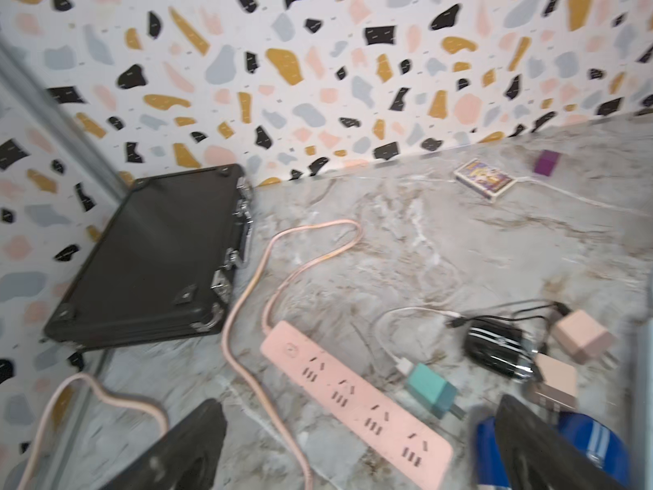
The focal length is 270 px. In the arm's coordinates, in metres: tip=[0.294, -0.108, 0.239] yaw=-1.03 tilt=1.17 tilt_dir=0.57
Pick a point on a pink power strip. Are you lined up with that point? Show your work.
Pink power strip: at (381, 422)
Where the gripper would land if lowered straight down: (375, 468)
Gap right in the picture: about 0.007 m
Gap up in the picture: about 0.032 m
Picture right, in the arm's axes = (cos(yaw), sin(yaw)) = (cos(-1.03), sin(-1.03)) = (0.515, -0.857)
Picture up, in the arm's axes = (-sin(yaw), cos(yaw)) = (0.857, 0.515)
Move = gap right * picture right + gap up * picture up = 0.007 * (0.515, -0.857) + 0.032 * (0.857, 0.515) = (0.031, 0.010) m
New position = tip + move = (0.294, -0.108) + (0.031, 0.010) = (0.325, -0.098) m
Length of the move = sqrt(0.031^2 + 0.010^2) = 0.033 m
Lined up (within 0.02 m)? 0.033 >= 0.02, so no
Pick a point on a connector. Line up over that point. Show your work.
Connector: at (430, 388)
Where the gripper would land if lowered straight down: (375, 468)
Gap right in the picture: about 0.057 m
Gap up in the picture: about 0.057 m
Picture right, in the arm's axes = (cos(yaw), sin(yaw)) = (cos(-1.03), sin(-1.03)) = (0.515, -0.857)
Picture up, in the arm's axes = (-sin(yaw), cos(yaw)) = (0.857, 0.515)
Move = gap right * picture right + gap up * picture up = 0.057 * (0.515, -0.857) + 0.057 * (0.857, 0.515) = (0.078, -0.019) m
New position = tip + move = (0.294, -0.108) + (0.078, -0.019) = (0.372, -0.127) m
Length of the move = sqrt(0.078^2 + (-0.019)^2) = 0.080 m
Already lined up (within 0.02 m)? 0.080 >= 0.02, so no
